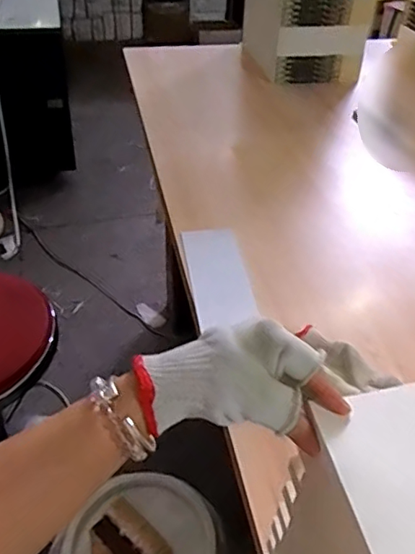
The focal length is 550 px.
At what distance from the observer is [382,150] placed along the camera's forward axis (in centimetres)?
186.3

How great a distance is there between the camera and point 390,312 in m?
0.883

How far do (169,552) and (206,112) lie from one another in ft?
4.079

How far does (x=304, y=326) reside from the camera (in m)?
0.799

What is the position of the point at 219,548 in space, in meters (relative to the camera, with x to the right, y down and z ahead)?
(0.020, 0.444, 0.940)

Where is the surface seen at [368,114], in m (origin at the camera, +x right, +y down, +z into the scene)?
(0.541, -0.545, 1.789)

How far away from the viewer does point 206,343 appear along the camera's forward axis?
0.383m

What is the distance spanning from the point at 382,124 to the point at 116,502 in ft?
4.757

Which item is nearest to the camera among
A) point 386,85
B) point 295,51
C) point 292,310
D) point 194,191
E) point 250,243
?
point 292,310

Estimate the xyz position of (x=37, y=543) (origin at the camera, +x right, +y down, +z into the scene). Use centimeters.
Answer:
(-10.7, 16.6, 36.1)

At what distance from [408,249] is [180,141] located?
797 mm

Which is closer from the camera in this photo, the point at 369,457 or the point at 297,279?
the point at 369,457

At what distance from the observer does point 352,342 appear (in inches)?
32.13

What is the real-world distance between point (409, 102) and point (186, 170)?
0.863 meters

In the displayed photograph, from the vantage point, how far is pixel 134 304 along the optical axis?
2018mm

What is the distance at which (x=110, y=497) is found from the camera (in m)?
0.996

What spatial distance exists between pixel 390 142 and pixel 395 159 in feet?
0.204

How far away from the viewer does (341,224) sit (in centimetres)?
108.8

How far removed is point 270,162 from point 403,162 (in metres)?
0.540

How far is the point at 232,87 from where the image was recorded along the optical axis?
1.774 meters

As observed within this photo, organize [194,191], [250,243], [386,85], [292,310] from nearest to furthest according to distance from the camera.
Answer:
[292,310], [250,243], [194,191], [386,85]

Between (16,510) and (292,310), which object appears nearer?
(16,510)

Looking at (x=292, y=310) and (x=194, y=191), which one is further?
(x=194, y=191)
